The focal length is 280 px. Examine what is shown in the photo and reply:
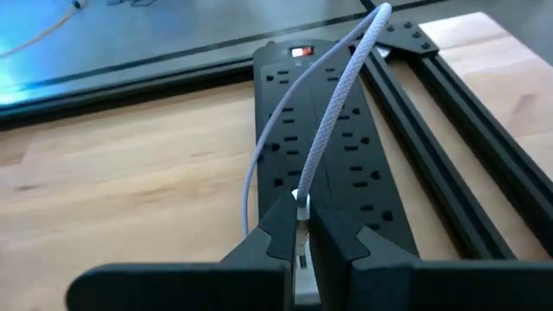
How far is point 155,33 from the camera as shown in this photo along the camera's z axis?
7.033 feet

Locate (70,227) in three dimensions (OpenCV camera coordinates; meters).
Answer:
(-0.180, 0.062, 0.241)

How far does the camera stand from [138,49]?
80.23 inches

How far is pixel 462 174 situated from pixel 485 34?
0.628 ft

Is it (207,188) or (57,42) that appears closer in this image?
(207,188)

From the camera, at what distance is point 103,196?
0.255 m

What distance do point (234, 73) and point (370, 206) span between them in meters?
0.211

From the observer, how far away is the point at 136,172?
0.266 m

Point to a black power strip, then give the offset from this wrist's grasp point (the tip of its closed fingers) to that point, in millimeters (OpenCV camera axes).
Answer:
(333,155), offset (30, -19, 94)

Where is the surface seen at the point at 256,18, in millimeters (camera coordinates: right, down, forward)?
(-156, -1030, 2084)

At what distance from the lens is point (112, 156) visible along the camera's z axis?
11.05 inches

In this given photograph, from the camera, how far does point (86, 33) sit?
2.275m

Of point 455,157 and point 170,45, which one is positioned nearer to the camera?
point 455,157

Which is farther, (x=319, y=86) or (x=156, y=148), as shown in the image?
(x=156, y=148)

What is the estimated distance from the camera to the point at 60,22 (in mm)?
2453

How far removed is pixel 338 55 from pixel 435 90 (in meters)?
0.096

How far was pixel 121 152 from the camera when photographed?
11.14 inches

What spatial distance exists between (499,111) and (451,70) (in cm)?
5.5
